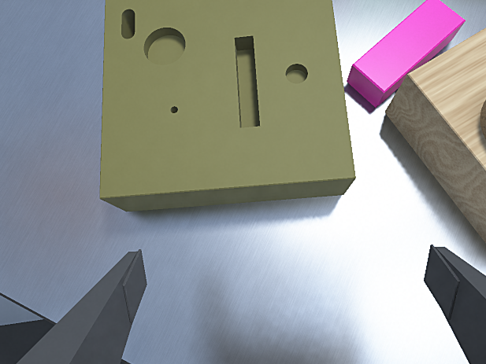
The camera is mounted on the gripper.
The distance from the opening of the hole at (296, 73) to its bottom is 0.006 metres.
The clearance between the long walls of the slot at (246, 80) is 0.011 metres.
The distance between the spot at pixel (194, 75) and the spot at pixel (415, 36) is 0.131 metres.
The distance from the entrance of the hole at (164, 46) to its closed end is 0.007 metres.
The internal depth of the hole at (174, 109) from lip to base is 0.006 metres.
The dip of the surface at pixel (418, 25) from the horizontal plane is 0 deg.
